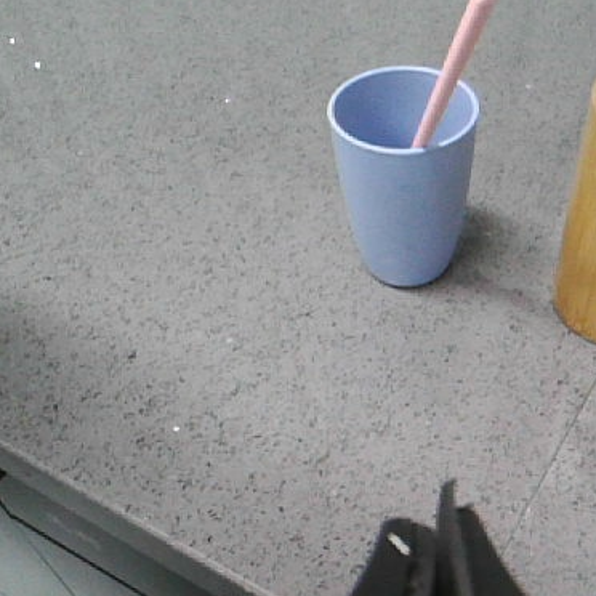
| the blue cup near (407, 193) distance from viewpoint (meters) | 0.404 |
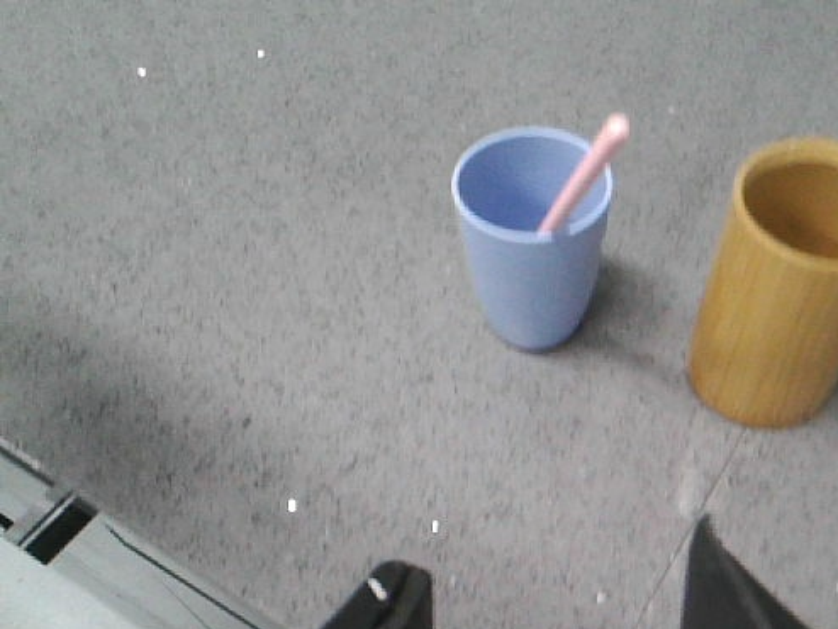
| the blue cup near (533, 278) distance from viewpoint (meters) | 0.407 |
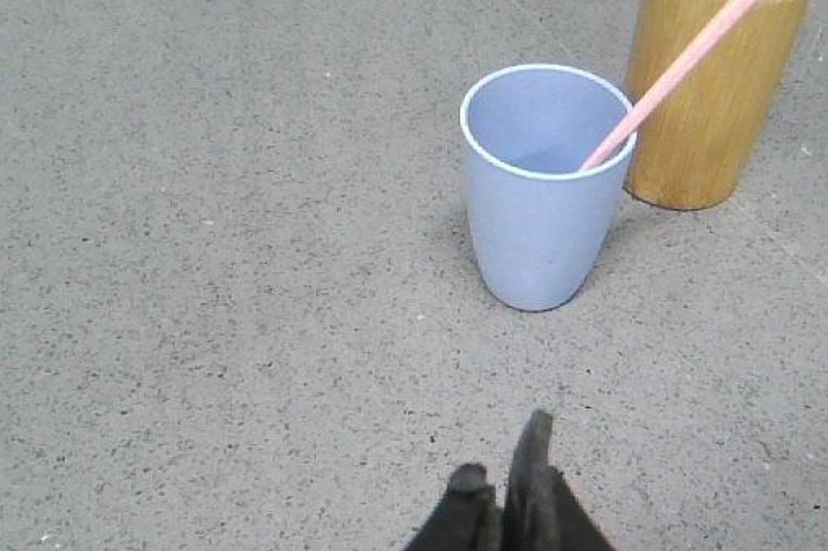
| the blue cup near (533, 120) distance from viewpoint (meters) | 0.392 |
